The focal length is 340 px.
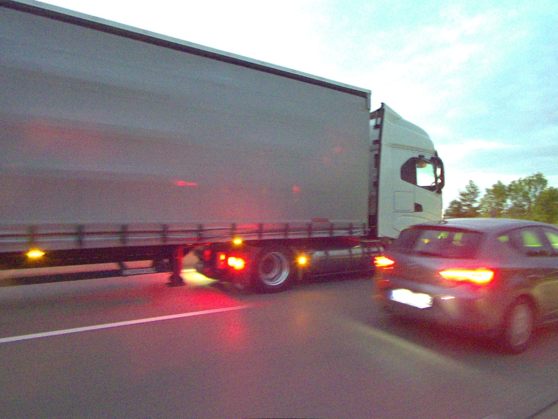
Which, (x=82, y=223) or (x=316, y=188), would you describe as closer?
(x=82, y=223)

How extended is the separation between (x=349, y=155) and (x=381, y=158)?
131 cm

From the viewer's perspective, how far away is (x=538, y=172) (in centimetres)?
6404

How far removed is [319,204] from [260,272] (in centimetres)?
237

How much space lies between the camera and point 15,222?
4342 mm

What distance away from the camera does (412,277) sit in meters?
2.94

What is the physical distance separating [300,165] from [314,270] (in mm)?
3617

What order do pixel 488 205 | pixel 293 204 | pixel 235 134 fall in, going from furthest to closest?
pixel 488 205 > pixel 293 204 > pixel 235 134

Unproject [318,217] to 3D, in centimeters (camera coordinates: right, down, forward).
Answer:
(83, 16, 710)

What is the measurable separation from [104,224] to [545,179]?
263 ft

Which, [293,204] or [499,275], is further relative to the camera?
[293,204]

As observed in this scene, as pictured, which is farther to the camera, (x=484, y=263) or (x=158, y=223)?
(x=158, y=223)

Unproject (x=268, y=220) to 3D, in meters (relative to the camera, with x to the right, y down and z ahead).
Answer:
(-0.19, 0.18, 6.13)

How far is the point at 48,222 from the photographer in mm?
4517

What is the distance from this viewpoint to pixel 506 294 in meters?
3.50

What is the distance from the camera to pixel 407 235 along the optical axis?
10.4 ft

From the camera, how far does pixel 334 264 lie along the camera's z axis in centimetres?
309

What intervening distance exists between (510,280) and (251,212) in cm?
383

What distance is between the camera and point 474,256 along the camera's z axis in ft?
11.6

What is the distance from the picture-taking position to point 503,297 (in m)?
3.51

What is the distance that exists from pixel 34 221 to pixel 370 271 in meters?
4.22

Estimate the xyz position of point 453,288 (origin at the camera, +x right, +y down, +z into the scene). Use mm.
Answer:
(1587, 689, 3092)

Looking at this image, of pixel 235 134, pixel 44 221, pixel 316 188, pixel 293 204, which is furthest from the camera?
pixel 316 188
